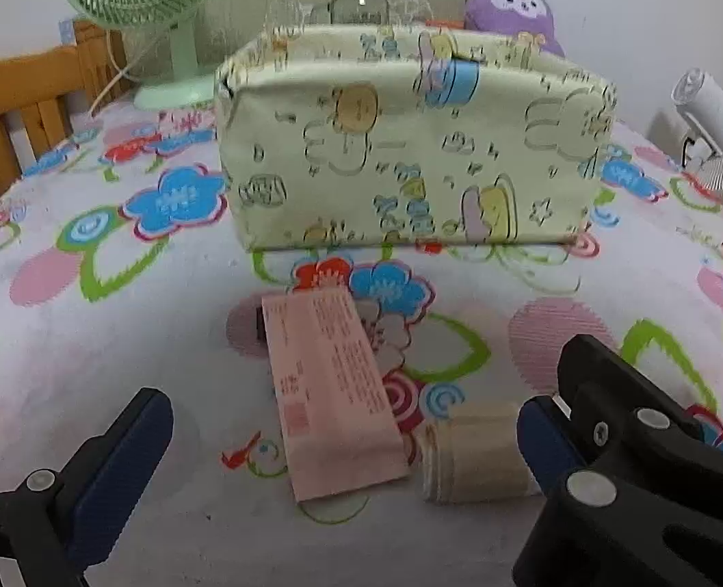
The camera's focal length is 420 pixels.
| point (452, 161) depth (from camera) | 188 millimeters |
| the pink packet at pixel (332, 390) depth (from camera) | 147 millimeters |
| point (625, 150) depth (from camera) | 358 millimeters |
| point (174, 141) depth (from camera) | 346 millimeters |
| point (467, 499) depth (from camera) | 122 millimeters |
